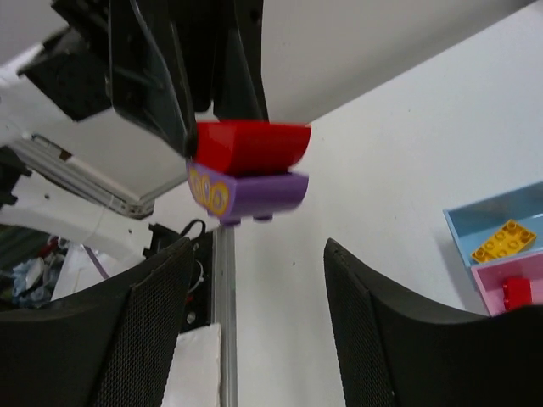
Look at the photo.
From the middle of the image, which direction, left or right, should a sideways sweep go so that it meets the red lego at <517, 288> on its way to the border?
right
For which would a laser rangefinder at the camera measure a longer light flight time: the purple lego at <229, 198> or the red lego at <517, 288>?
the red lego
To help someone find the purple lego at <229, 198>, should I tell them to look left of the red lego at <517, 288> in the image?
yes
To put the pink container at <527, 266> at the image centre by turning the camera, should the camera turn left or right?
right
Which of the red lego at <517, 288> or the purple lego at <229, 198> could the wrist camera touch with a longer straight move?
the red lego
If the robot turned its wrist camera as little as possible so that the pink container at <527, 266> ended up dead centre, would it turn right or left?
right
